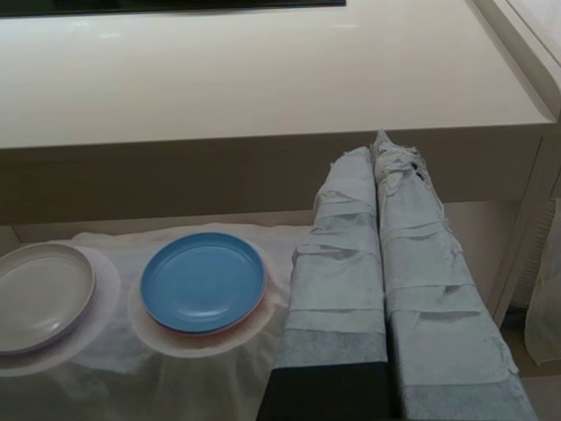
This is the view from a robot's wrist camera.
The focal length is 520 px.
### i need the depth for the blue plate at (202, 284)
around 0.845 meters

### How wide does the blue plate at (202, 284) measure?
around 0.193 meters

